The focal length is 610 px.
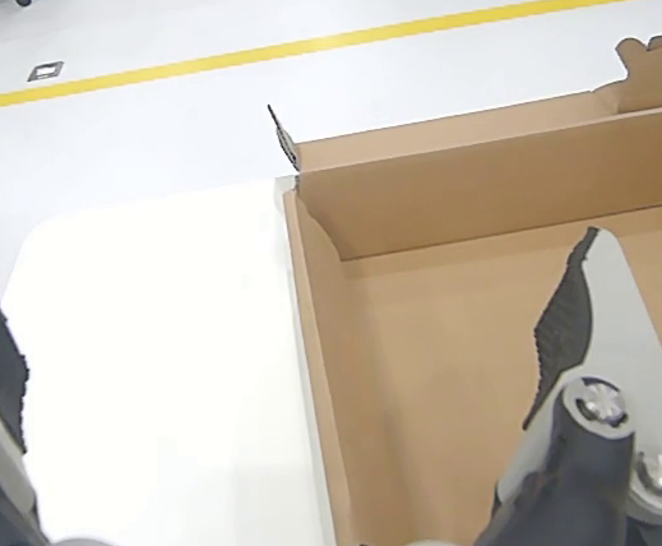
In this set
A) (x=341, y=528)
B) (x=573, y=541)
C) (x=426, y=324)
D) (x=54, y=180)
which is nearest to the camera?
(x=573, y=541)

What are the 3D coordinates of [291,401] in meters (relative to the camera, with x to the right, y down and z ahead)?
(-0.023, 0.073, 0.360)

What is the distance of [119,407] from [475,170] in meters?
0.262

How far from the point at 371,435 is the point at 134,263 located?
0.229 metres

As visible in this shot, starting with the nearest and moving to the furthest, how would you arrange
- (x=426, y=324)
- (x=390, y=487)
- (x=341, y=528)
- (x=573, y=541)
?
(x=573, y=541) → (x=341, y=528) → (x=390, y=487) → (x=426, y=324)

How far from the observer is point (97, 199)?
1597 millimetres

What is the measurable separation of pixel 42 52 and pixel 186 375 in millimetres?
2297

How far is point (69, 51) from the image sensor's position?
2.194m

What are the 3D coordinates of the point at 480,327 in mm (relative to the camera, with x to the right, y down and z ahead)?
(84, 30, 364)

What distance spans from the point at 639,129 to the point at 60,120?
1.871m

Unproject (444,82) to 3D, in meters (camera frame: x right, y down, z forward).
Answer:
(0.340, -0.567, 1.812)

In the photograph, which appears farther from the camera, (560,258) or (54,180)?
(54,180)

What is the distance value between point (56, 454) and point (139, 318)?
0.326ft

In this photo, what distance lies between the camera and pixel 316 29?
2096mm

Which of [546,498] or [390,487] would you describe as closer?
[546,498]

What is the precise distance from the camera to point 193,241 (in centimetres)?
44.6

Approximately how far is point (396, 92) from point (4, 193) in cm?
119.0

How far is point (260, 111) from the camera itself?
1796 mm

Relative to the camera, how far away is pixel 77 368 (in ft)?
1.246

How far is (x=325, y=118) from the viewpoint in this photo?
175.1 cm

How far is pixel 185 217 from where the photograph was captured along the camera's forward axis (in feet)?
1.518

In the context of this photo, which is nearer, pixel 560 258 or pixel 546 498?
pixel 546 498

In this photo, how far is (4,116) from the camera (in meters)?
1.912
